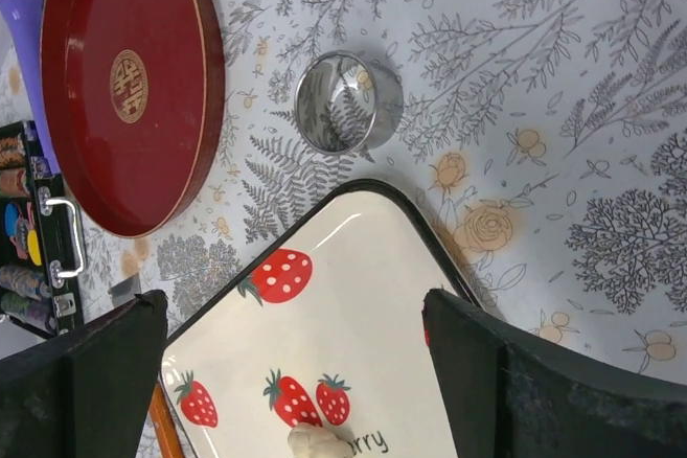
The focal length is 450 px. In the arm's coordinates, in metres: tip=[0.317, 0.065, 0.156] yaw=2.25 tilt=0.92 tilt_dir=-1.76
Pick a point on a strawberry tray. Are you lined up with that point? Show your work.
Strawberry tray: at (301, 349)
Going straight down, the gripper lands at: (469, 228)
Error right in the picture ≈ -0.125 m
Error up in the picture ≈ -0.113 m
Picture right, in the arm's axes = (cos(yaw), sin(yaw)) = (cos(2.25), sin(2.25)) = (-0.628, 0.778)
Picture up, in the arm's axes = (-sin(yaw), cos(yaw)) = (-0.778, -0.628)
Move = error right · picture right + error up · picture up = -0.125 · (-0.628, 0.778) + (-0.113) · (-0.778, -0.628) = (0.166, -0.026) m
Goal = tip + move = (0.317, 0.065) + (0.166, -0.026) = (0.483, 0.039) m
Length of the move = √(0.166² + (-0.026)²) = 0.168 m
Lined up (within 0.02 m)? 0.168 ≥ 0.02, so no
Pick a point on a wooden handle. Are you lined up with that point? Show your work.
Wooden handle: at (165, 433)
Going straight down, the gripper lands at: (469, 228)
Error right in the picture ≈ -0.316 m
Error up in the picture ≈ -0.270 m
Picture right, in the arm's axes = (cos(yaw), sin(yaw)) = (cos(2.25), sin(2.25)) = (-0.628, 0.778)
Picture up, in the arm's axes = (-sin(yaw), cos(yaw)) = (-0.778, -0.628)
Move = error right · picture right + error up · picture up = -0.316 · (-0.628, 0.778) + (-0.270) · (-0.778, -0.628) = (0.409, -0.076) m
Goal = tip + move = (0.317, 0.065) + (0.409, -0.076) = (0.726, -0.011) m
Length of the move = √(0.409² + (-0.076)²) = 0.416 m
Lined up (within 0.02 m)? 0.416 ≥ 0.02, so no
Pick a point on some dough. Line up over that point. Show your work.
Dough: at (322, 454)
Going straight down, the gripper lands at: (469, 228)
Error right in the picture ≈ -0.083 m
Error up in the picture ≈ -0.173 m
Picture right, in the arm's axes = (cos(yaw), sin(yaw)) = (cos(2.25), sin(2.25)) = (-0.628, 0.778)
Picture up, in the arm's axes = (-sin(yaw), cos(yaw)) = (-0.778, -0.628)
Move = error right · picture right + error up · picture up = -0.083 · (-0.628, 0.778) + (-0.173) · (-0.778, -0.628) = (0.187, 0.044) m
Goal = tip + move = (0.317, 0.065) + (0.187, 0.044) = (0.504, 0.109) m
Length of the move = √(0.187² + 0.044²) = 0.192 m
Lined up before the move (within 0.02 m)? 0.192 ≥ 0.02, so no
